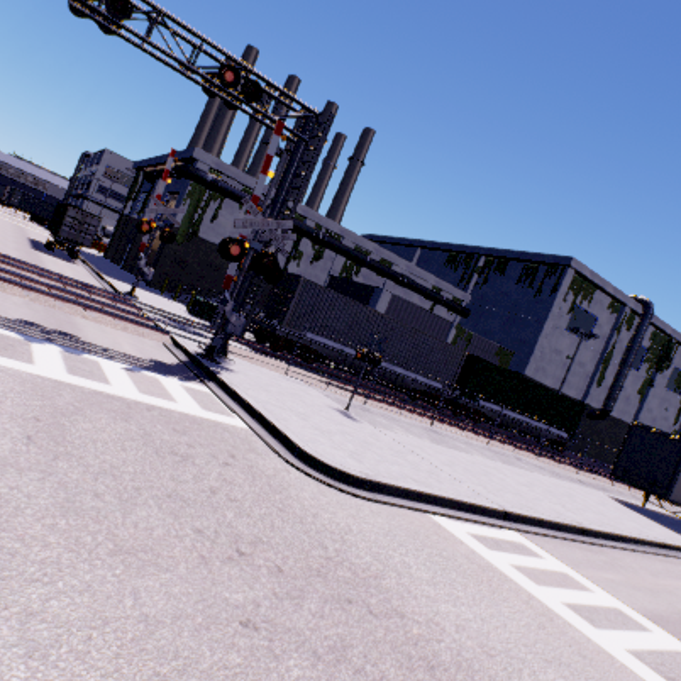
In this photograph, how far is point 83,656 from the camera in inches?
140

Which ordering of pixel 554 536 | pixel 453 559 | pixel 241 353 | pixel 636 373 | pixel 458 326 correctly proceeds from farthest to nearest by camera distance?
pixel 636 373 > pixel 458 326 > pixel 241 353 > pixel 554 536 > pixel 453 559

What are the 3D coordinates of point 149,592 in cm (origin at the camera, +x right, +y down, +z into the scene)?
(-163, 214, 455)

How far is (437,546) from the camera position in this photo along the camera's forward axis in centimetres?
908

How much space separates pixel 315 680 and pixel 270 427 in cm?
740

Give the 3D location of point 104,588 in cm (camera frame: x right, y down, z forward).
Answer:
(-193, 202, 433)

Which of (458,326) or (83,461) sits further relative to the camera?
(458,326)

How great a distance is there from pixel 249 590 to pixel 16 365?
20.8 feet

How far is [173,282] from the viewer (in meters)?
40.5

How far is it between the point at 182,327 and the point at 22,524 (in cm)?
1802

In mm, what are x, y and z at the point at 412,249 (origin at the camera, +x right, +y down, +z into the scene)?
(8368, -10821, 64914)

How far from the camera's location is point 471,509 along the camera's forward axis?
12144 millimetres

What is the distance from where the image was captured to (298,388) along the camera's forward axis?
61.2ft

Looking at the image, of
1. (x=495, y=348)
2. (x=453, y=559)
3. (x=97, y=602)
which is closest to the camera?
(x=97, y=602)

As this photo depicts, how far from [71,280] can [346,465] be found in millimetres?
17323

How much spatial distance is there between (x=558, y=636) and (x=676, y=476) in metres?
20.7

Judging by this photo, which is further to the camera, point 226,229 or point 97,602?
point 226,229

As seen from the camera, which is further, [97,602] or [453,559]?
[453,559]

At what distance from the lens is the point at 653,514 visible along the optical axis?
87.1ft

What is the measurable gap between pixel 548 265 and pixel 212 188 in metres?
30.3

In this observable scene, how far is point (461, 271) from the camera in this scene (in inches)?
2295

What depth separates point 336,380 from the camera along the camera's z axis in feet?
84.7

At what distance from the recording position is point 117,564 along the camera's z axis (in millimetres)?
4727
